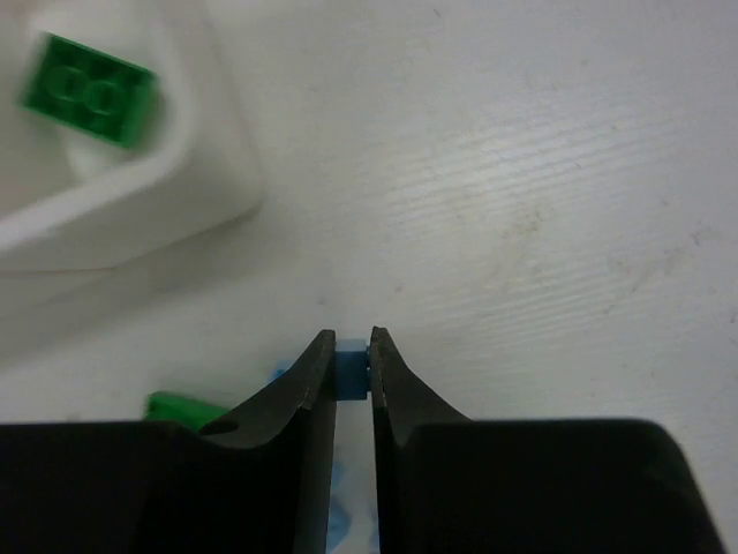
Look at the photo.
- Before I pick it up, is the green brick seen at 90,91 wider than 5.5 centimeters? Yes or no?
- no
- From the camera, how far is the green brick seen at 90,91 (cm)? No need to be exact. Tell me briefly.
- In camera coordinates, the green brick seen at 90,91 has a depth of 17 centimeters.
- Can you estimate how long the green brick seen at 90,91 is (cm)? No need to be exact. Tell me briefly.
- Lengthwise, the green brick seen at 90,91 comes in at around 5 centimeters.
